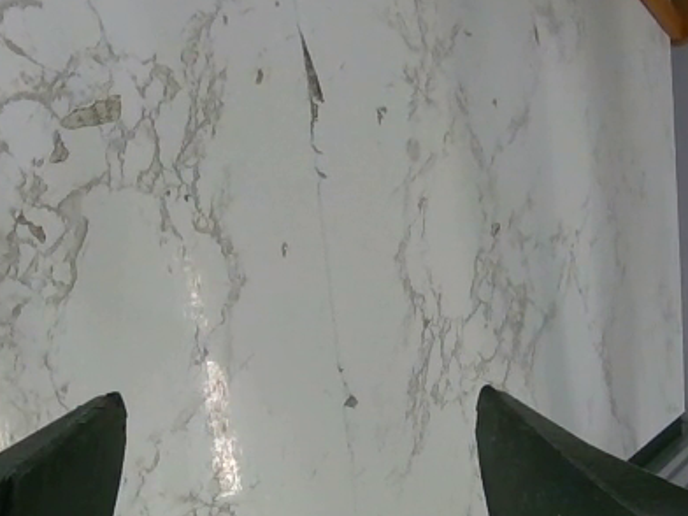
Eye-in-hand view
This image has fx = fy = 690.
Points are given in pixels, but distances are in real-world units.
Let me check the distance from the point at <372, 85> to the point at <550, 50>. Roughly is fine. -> about 210 mm
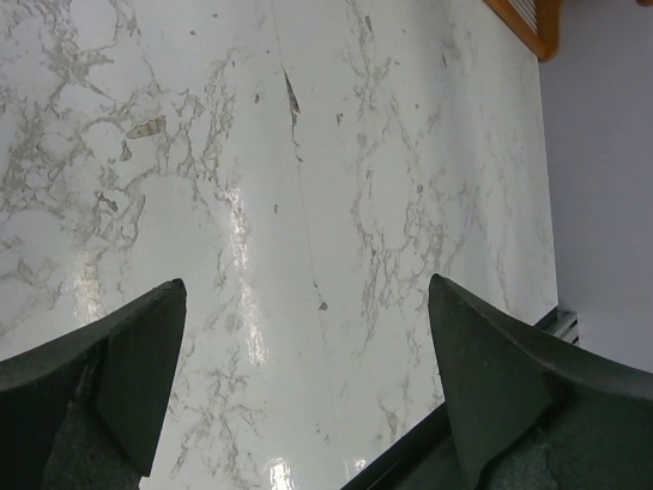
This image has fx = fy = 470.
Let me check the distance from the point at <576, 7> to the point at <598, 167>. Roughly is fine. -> about 239 mm
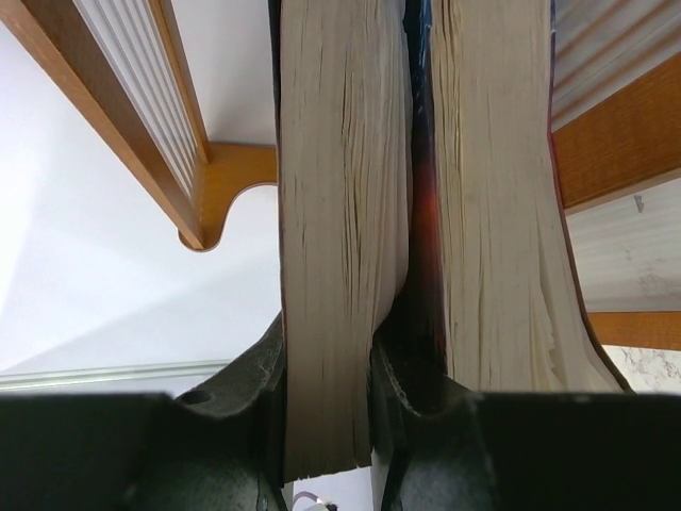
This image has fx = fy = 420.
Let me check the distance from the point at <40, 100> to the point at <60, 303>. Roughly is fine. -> about 449 mm
